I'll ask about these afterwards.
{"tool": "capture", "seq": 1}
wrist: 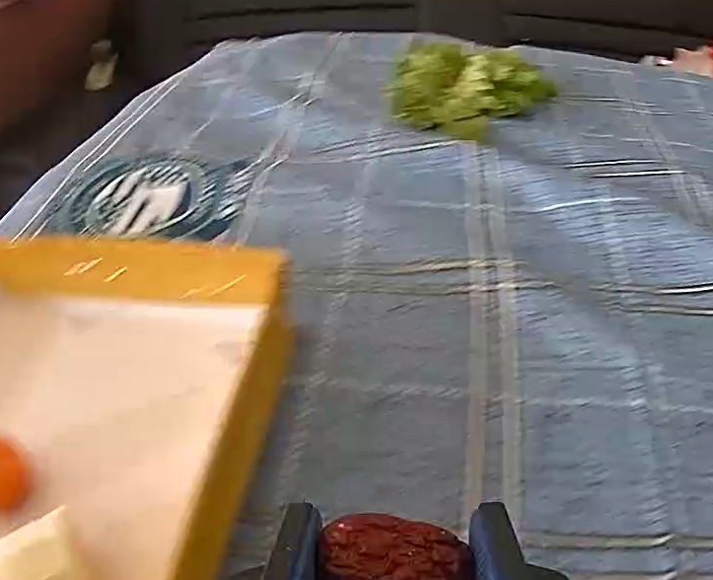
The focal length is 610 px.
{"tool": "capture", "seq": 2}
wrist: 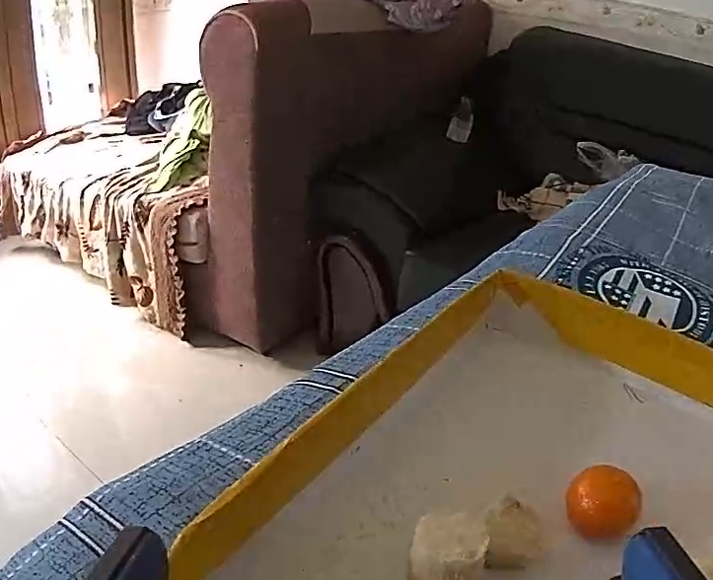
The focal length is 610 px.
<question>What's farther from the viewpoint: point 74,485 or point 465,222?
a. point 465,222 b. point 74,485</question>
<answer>a. point 465,222</answer>
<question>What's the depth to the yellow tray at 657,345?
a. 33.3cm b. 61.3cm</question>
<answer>a. 33.3cm</answer>
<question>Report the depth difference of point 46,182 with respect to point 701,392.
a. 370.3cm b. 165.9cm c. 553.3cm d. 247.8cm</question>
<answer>b. 165.9cm</answer>
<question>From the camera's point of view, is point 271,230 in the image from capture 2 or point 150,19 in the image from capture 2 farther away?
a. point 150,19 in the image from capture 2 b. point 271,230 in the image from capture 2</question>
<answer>a. point 150,19 in the image from capture 2</answer>
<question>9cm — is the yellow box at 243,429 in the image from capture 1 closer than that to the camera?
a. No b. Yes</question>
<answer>a. No</answer>
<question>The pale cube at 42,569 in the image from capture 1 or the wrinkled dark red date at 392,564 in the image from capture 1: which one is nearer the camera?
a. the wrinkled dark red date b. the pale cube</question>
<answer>a. the wrinkled dark red date</answer>
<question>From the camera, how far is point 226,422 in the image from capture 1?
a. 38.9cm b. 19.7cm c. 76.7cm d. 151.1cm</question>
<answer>b. 19.7cm</answer>
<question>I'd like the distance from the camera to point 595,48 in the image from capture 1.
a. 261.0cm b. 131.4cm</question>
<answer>b. 131.4cm</answer>
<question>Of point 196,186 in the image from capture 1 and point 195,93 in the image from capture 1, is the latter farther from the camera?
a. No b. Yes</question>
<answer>b. Yes</answer>
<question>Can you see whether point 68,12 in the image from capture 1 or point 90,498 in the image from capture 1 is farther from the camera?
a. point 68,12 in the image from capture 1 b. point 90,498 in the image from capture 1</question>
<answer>a. point 68,12 in the image from capture 1</answer>
